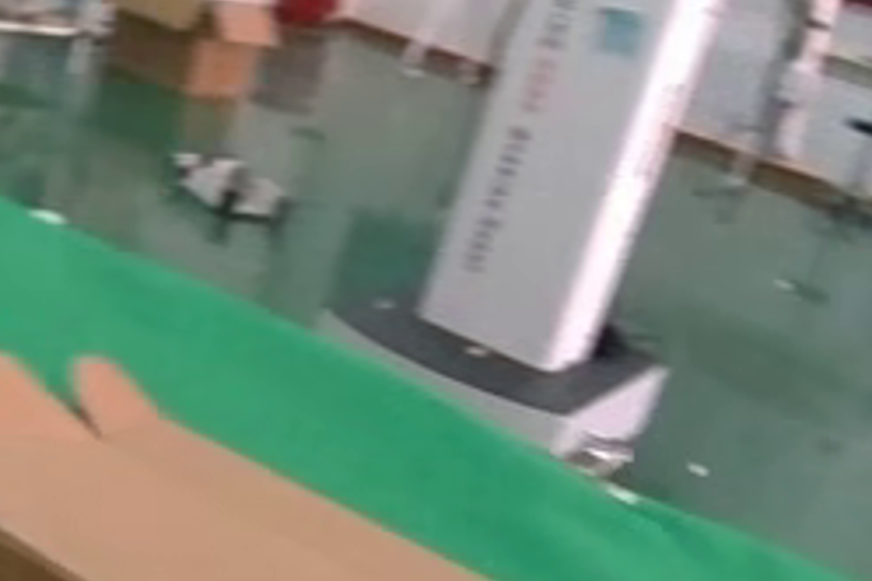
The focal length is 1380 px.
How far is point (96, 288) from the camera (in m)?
0.766
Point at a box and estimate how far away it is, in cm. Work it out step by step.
Position in the image: (187, 40)
Edge pixels: (115, 16), (259, 62)
Apparent size = sqrt((259 - 115)^2 + (62 - 16)^2) = 151 px
Actual size ≈ 60.5 cm
Depth = focal length * actual size / apparent size = 1380 * 60.5 / 151 = 552.9 cm
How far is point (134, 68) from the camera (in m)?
5.517
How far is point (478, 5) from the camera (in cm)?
635.9
